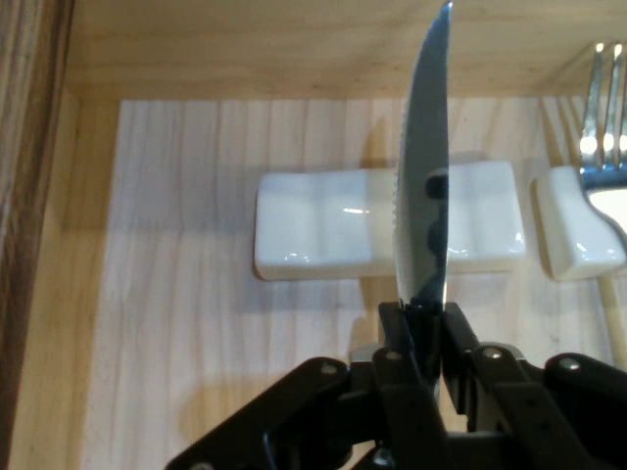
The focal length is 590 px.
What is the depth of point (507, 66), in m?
0.240
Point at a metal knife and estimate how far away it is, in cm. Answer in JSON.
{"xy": [421, 230], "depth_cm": 16.6}
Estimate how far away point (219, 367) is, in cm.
24.0
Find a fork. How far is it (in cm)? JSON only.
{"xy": [603, 162], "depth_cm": 23.0}
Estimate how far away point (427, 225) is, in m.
0.165
